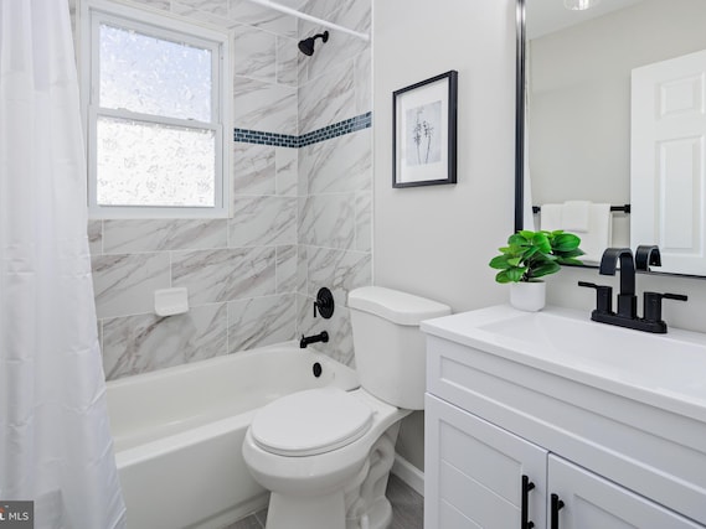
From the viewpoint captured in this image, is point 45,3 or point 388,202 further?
point 388,202

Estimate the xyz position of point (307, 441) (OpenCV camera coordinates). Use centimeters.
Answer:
(-15, 57, 132)

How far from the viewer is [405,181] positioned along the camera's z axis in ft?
5.93

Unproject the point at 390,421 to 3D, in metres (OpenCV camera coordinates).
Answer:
(0.14, 0.59, 1.55)

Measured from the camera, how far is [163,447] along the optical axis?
1.44 metres

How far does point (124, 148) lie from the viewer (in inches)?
81.5

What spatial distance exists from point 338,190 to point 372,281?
0.55 metres

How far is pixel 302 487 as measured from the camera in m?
1.29

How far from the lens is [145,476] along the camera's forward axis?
4.58 feet

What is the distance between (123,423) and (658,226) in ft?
7.34

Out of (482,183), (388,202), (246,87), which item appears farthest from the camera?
(246,87)

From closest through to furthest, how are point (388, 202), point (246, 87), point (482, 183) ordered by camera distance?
point (482, 183)
point (388, 202)
point (246, 87)

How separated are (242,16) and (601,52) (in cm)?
189

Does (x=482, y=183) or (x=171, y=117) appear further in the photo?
(x=171, y=117)

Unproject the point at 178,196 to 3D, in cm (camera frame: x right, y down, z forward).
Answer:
(-95, -37, 224)

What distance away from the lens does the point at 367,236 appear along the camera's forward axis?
2033 millimetres

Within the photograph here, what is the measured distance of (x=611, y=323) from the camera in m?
1.14

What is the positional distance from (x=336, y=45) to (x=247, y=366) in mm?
1827

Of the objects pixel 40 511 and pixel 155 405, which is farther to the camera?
pixel 155 405

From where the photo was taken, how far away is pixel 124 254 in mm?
2029

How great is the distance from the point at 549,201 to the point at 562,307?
1.13 ft

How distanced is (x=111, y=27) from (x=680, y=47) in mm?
2303

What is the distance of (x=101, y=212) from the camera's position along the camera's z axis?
199 cm
